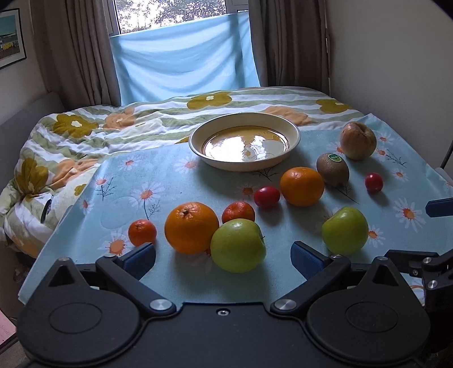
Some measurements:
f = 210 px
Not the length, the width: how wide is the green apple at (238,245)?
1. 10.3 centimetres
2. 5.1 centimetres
2
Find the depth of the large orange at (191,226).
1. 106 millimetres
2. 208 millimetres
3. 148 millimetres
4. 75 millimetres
2
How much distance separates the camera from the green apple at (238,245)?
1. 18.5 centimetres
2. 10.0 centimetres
1
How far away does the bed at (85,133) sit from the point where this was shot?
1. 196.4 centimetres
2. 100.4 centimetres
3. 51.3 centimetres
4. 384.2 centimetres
2
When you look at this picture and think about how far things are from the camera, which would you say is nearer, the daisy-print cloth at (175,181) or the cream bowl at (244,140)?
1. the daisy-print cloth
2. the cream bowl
1
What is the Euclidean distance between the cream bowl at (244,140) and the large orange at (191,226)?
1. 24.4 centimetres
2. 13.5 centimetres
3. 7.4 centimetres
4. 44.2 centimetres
1
